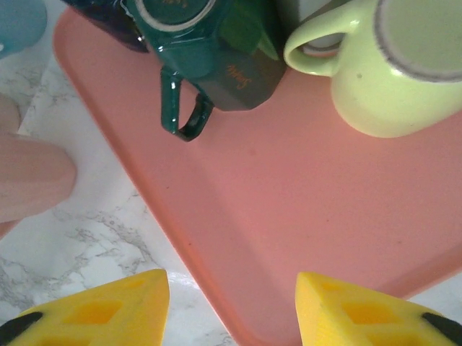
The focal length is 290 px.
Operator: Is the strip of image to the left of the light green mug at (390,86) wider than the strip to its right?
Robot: Yes.
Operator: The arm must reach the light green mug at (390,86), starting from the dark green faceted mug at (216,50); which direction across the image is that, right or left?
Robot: Right.
